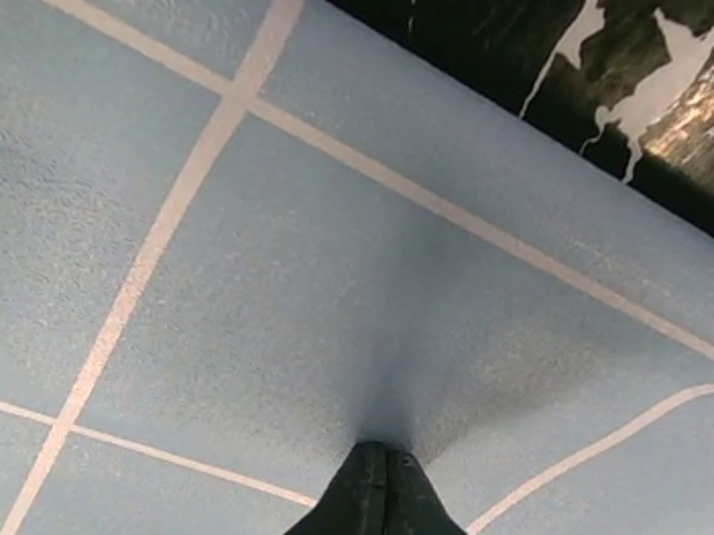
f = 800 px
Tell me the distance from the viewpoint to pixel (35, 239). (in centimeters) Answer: 11.5 centimeters from the camera.
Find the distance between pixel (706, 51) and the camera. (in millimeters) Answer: Approximately 95 millimeters.
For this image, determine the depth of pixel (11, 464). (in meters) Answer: It's about 0.149 meters away.
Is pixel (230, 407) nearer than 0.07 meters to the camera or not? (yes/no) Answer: No.
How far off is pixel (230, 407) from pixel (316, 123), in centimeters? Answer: approx 5.9 centimeters
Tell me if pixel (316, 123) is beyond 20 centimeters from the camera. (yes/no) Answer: No.
